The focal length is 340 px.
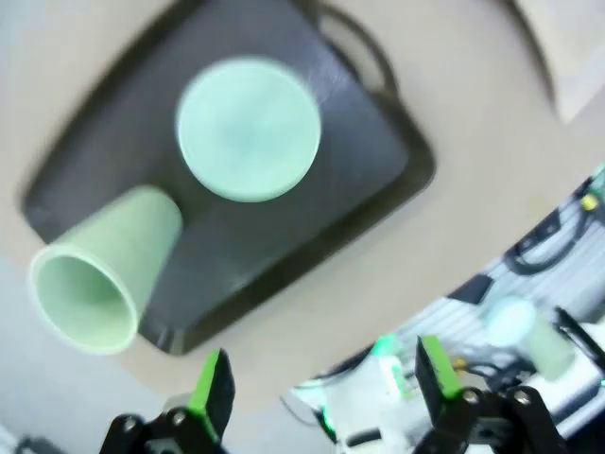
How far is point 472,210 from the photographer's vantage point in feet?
1.183

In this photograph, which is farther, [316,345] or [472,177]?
[316,345]

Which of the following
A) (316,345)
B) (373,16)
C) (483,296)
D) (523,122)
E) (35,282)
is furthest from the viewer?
(483,296)

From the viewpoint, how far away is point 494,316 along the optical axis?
56.7cm

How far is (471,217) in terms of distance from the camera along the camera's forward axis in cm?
36.4

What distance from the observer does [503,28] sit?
27.2cm

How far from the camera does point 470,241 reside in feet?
1.240

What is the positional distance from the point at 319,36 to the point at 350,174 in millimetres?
137

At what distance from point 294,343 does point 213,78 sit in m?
0.328

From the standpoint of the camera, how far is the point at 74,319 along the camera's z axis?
0.223 m

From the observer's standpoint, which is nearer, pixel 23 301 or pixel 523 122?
pixel 523 122

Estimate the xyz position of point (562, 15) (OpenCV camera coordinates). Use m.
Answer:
(0.294, -0.244, 0.247)

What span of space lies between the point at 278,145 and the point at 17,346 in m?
2.337

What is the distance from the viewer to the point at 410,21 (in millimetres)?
273

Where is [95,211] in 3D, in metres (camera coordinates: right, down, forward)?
(-0.231, -0.023, 0.335)

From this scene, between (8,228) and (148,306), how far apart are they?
22.9cm

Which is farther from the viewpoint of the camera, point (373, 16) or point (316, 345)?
point (316, 345)

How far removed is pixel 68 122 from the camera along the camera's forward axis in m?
0.272

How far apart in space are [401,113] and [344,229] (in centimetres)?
12.8

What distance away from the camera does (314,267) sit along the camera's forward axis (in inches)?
13.61

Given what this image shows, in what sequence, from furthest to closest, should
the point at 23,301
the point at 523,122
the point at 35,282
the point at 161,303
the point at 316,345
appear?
the point at 23,301 > the point at 316,345 > the point at 161,303 > the point at 523,122 > the point at 35,282

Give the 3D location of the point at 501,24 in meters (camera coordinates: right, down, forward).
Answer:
(0.208, -0.218, 0.270)

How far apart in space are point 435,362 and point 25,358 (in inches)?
97.86
